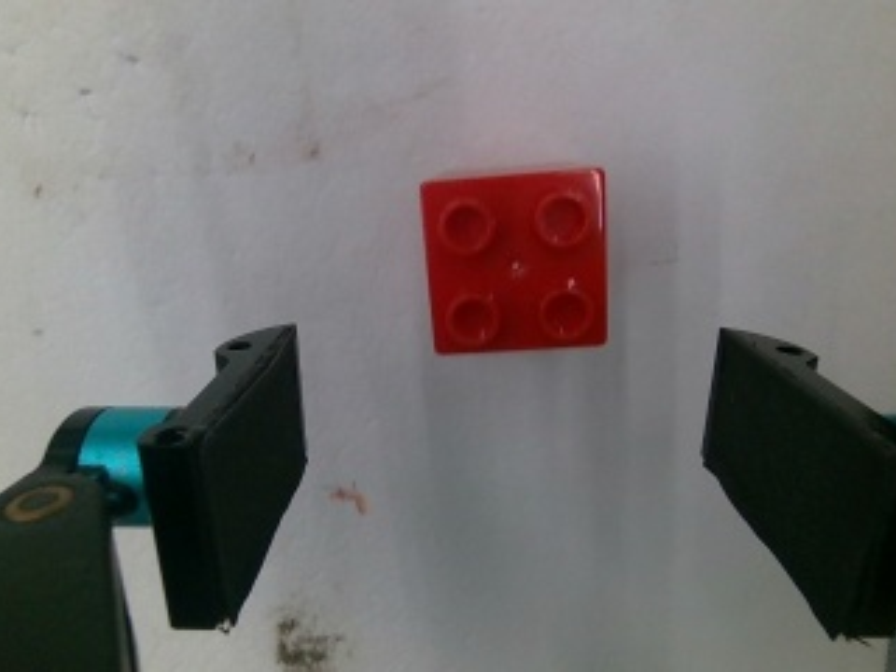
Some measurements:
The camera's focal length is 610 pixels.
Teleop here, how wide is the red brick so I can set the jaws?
about 31 mm

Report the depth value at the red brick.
about 109 mm

